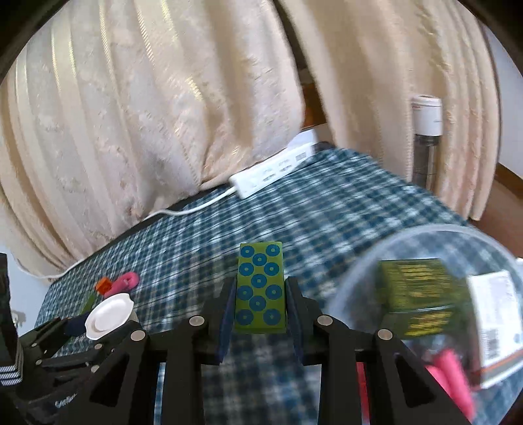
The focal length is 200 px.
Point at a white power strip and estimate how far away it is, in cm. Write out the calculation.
Position in the image: (257, 177)
Edge pixels: (272, 156), (284, 176)
Size in pixels = √((284 - 272)² + (176 - 156)²) = 23 px
True size ≈ 4.6 cm
Distance = focal length · true size / size in pixels = 200 · 4.6 / 23 = 40.0 cm
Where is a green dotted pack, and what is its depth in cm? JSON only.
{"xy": [260, 289], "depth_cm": 11.4}
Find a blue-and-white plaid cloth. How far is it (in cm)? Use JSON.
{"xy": [340, 204], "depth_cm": 27.3}
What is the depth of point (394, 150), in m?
0.375
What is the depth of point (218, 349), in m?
0.064
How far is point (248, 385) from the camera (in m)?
0.134
